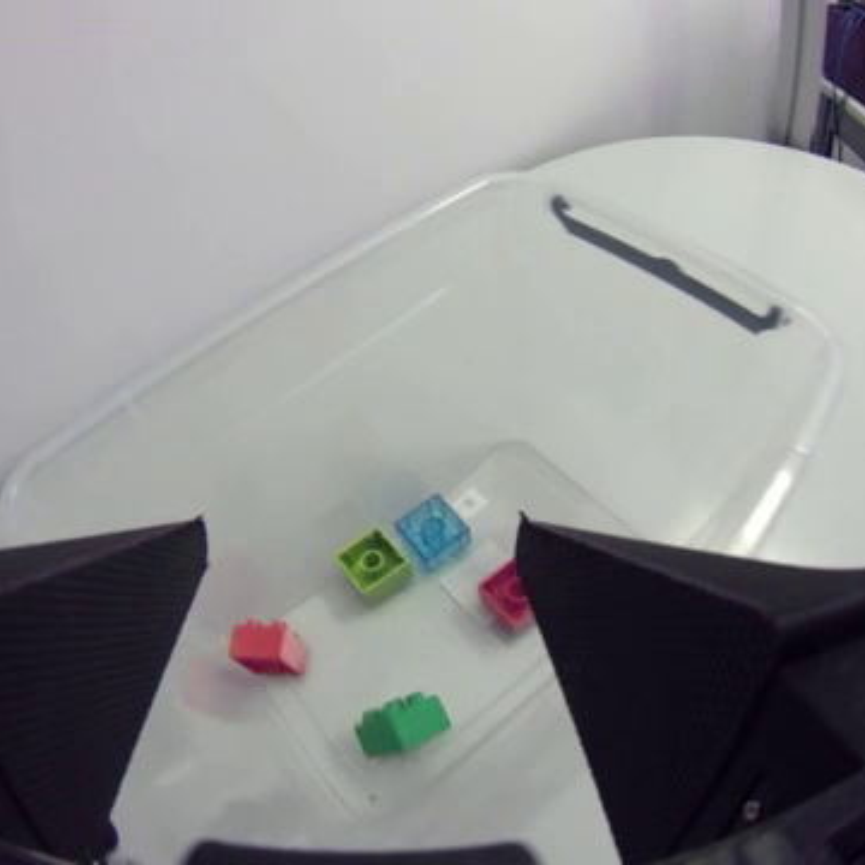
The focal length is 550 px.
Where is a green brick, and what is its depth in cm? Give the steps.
Position in the image: (373, 563)
Opposite edges: (355, 540), (394, 592)
Span in pixels = √((394 − 355)² + (592 − 540)²) = 65 px
Actual span ≈ 3.7 cm
Depth = focal length × actual span ÷ span in pixels = 550 × 3.7 ÷ 65 = 31.3 cm
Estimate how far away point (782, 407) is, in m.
0.17
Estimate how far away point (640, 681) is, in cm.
6.1
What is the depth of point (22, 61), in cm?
26.7
